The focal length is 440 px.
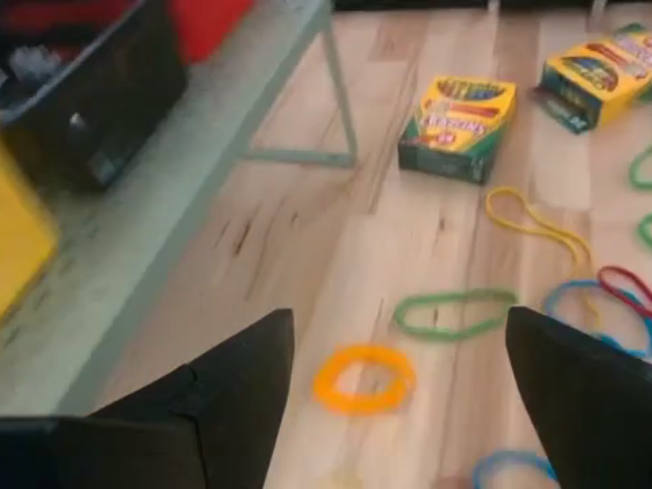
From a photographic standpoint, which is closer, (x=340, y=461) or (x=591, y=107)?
(x=340, y=461)

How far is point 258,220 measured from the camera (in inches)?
14.47

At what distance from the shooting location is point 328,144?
16.02 inches

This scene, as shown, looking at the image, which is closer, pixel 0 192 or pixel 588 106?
pixel 0 192

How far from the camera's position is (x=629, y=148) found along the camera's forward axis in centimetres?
32.3

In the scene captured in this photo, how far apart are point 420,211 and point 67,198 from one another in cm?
22.8

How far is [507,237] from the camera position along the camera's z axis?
302 millimetres

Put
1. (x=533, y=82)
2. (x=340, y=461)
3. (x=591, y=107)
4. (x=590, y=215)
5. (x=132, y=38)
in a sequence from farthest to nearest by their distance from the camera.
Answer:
(x=533, y=82), (x=591, y=107), (x=590, y=215), (x=340, y=461), (x=132, y=38)

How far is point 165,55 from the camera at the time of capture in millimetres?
218

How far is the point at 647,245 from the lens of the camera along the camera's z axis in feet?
0.89

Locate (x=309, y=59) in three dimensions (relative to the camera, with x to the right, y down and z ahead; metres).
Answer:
(-0.018, -0.210, 0.503)

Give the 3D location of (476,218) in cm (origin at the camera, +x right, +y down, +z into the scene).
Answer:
(11.1, -2.0, 31.8)

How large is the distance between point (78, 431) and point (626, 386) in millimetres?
71

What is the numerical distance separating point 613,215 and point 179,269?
12.75 inches

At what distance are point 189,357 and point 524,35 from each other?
0.44 meters

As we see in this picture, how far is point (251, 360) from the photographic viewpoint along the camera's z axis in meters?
0.08

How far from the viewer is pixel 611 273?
26.6 cm

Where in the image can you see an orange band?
[363,381]
